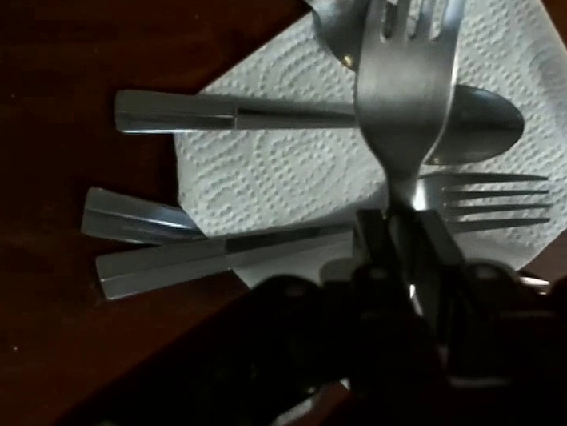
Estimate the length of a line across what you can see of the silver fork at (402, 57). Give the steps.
True span ~ 3.1 cm
Edges: (361, 51), (457, 65)
Span in pixels = sqrt((457 - 361)**2 + (65 - 51)**2) = 97 px
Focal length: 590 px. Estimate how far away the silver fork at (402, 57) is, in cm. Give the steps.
Depth = focal length * true span / span in pixels = 590 * 3.1 / 97 = 18.9 cm
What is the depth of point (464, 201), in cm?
25.0
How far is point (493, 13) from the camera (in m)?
0.239
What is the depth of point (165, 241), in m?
0.234
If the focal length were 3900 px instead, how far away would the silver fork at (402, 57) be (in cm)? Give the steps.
Depth = focal length * true span / span in pixels = 3900 * 3.1 / 97 = 124.6 cm
